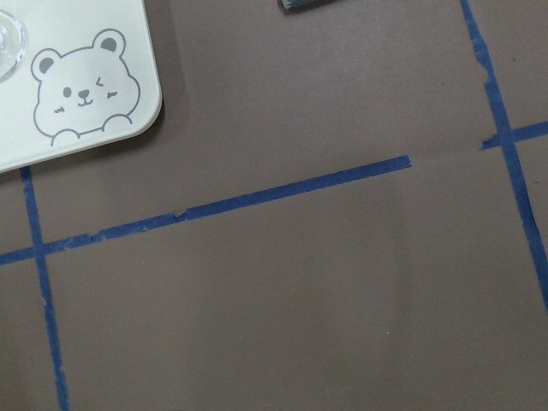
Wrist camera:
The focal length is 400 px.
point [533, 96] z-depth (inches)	11.8
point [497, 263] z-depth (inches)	11.6
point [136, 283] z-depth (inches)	13.1
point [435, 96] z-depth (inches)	12.2
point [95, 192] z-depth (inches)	13.5
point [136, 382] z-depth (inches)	12.9
